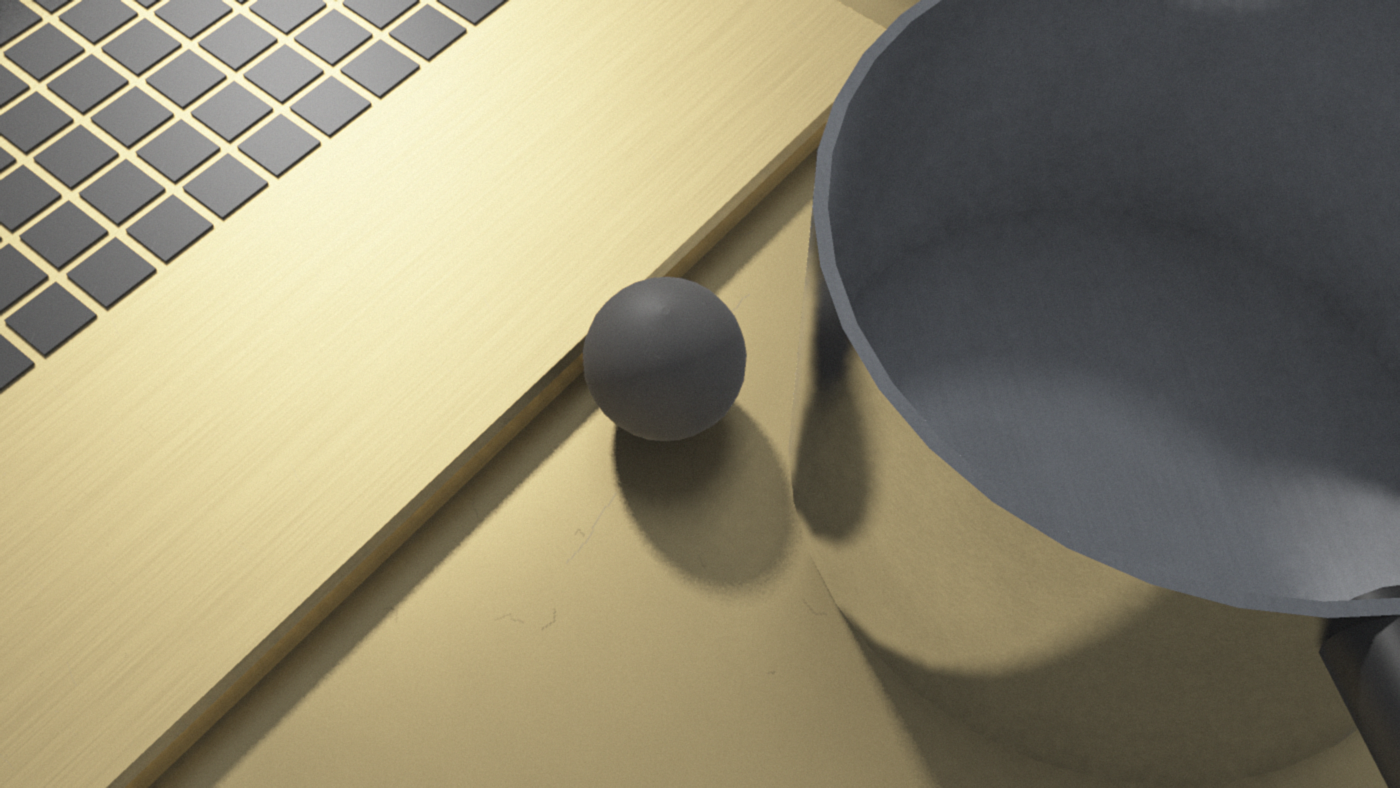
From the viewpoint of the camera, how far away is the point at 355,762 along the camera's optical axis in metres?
0.333

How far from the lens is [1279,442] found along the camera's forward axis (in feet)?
1.246

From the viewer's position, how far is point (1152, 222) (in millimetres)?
417

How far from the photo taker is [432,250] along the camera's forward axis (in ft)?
1.296

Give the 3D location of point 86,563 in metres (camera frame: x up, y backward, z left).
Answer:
(-0.038, -0.344, 0.139)

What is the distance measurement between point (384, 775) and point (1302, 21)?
271 mm

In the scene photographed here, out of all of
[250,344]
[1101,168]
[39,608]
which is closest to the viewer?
[39,608]

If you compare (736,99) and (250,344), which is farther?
(736,99)

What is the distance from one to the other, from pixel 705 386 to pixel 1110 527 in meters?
0.104

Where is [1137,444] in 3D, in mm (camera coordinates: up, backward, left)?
(-13, -378, -109)

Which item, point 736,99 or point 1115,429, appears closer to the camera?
point 1115,429

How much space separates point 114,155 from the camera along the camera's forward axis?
40.8 cm

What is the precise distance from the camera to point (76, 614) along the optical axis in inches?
13.27

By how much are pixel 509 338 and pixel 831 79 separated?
0.411 feet

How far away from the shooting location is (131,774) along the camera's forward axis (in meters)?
0.319

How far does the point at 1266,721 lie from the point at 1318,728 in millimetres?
19

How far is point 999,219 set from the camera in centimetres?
41.6

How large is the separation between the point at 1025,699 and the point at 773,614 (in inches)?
2.58

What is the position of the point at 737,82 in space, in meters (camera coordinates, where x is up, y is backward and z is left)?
(0.088, -0.431, -0.011)

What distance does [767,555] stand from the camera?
0.363 m

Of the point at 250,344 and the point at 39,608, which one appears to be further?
the point at 250,344

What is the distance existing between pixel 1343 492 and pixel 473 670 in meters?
0.215

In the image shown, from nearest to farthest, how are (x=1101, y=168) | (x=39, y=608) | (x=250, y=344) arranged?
(x=39, y=608) < (x=250, y=344) < (x=1101, y=168)
